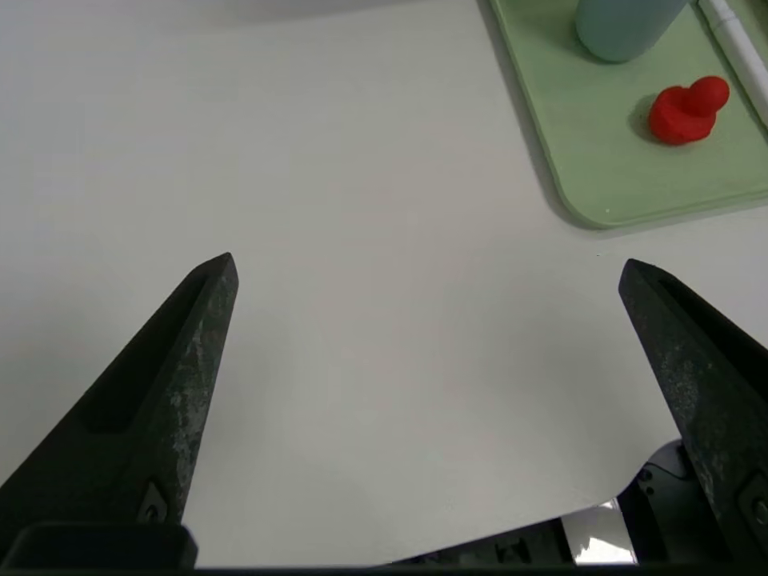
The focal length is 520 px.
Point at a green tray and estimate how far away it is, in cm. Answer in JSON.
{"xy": [632, 181], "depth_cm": 36.9}
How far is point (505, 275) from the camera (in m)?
0.35
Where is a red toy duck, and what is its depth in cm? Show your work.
Position in the image: (682, 117)
Edge pixels: (683, 87), (698, 139)
Size in the image = sqrt((698 - 683)^2 + (139 - 87)^2) = 54 px
Real size: about 3.9 cm
Depth = focal length * real size / size in the image = 520 * 3.9 / 54 = 37.6 cm
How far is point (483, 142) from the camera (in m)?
0.38
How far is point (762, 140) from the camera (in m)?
0.38
